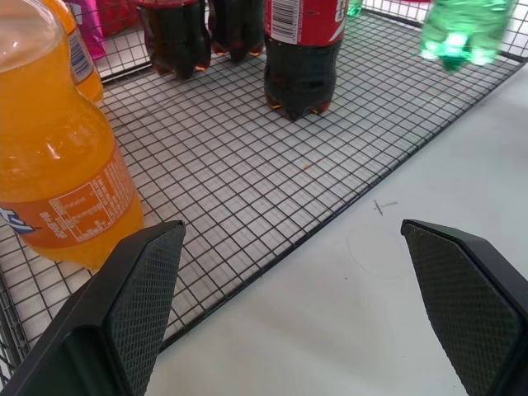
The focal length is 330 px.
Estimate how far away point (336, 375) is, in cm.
15.4
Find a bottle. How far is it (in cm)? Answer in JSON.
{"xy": [176, 35], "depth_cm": 28.9}
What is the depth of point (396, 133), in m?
0.275
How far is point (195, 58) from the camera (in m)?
0.313
